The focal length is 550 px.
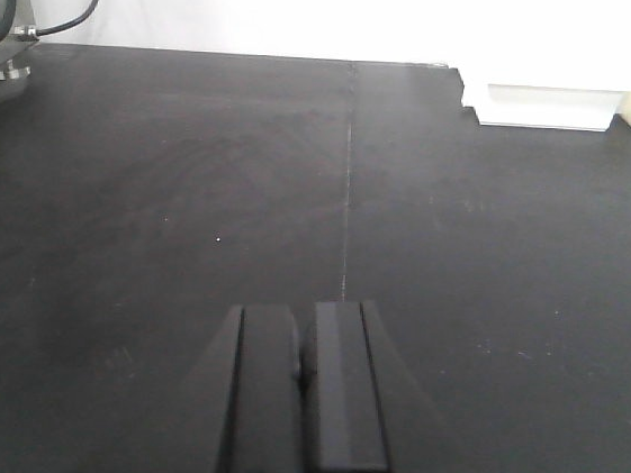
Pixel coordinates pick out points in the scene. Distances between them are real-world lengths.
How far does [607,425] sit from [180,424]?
27.7 centimetres

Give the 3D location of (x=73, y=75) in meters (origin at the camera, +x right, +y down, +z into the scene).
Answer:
(-0.295, -0.197, 0.664)

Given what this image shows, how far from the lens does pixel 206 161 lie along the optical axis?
0.50 m

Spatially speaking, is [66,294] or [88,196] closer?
[66,294]

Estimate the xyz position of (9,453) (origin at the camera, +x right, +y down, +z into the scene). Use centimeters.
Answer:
(-14.2, 10.0, 26.0)

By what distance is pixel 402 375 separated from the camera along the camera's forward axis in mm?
90

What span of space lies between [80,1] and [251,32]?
0.24m

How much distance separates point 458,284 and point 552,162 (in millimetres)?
221

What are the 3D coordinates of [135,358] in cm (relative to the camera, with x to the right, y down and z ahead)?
(-9.9, 6.7, 30.9)

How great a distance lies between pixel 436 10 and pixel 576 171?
1.082 feet

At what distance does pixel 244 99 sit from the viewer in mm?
624

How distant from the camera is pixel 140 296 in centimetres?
34.9

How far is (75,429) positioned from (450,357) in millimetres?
199

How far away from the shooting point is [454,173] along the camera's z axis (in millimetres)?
495

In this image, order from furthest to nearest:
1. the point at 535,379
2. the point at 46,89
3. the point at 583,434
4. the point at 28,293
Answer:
the point at 46,89 > the point at 28,293 > the point at 535,379 > the point at 583,434

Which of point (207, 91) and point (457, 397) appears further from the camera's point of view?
point (207, 91)

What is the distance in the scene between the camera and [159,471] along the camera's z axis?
0.221 ft

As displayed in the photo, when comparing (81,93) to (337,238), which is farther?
(81,93)

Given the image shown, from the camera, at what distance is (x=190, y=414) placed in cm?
7.9

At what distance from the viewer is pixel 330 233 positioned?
1.354ft

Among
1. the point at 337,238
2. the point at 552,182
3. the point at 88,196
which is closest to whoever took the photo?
the point at 337,238

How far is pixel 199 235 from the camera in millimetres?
404

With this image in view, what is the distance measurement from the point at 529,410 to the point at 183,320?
0.640ft
